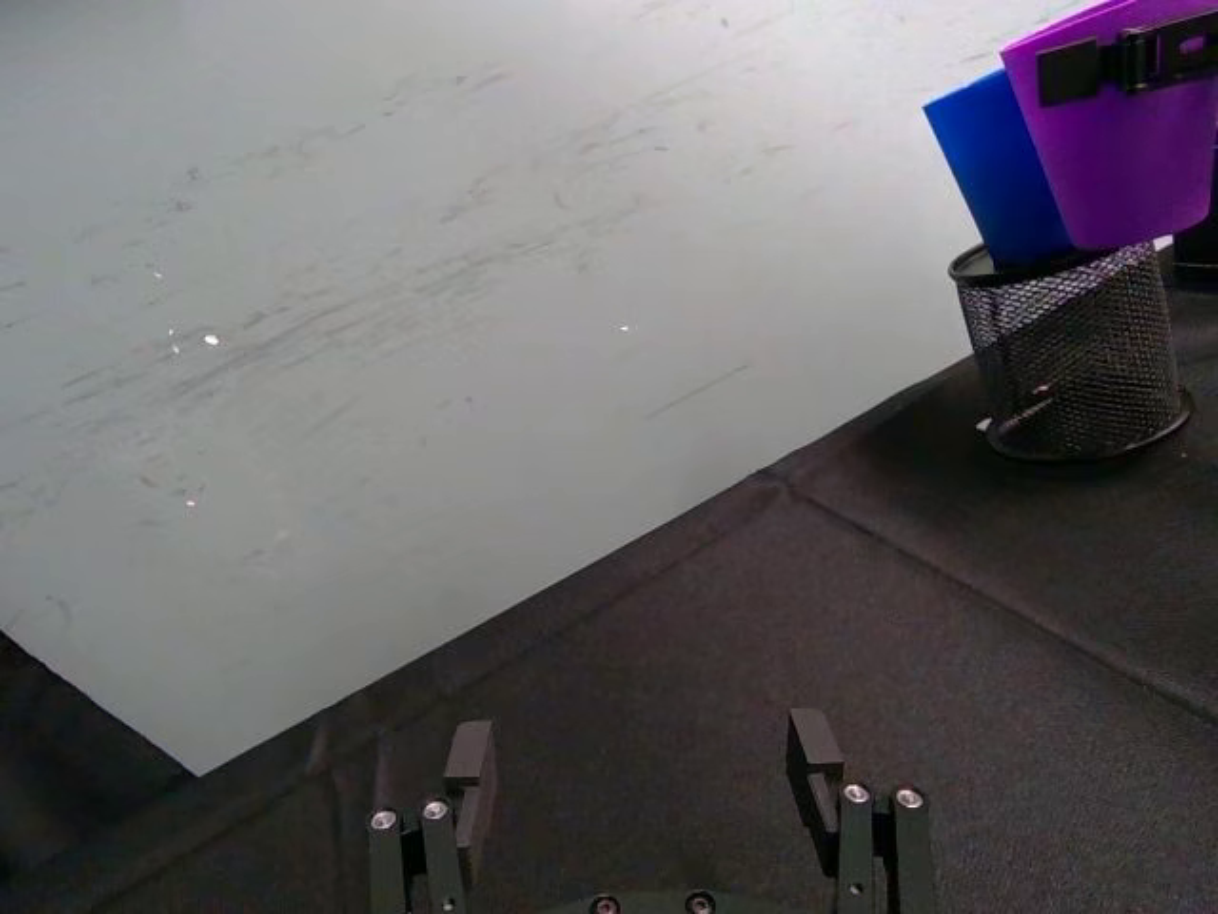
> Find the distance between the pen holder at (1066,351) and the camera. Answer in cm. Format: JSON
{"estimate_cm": 33}
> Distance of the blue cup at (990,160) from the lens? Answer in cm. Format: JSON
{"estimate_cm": 32}
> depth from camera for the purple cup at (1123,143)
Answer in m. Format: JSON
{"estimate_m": 0.28}
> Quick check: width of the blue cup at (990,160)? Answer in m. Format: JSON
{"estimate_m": 0.04}
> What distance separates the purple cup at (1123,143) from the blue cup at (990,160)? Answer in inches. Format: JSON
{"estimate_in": 2}
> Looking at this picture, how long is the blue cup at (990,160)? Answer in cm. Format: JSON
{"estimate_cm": 8}
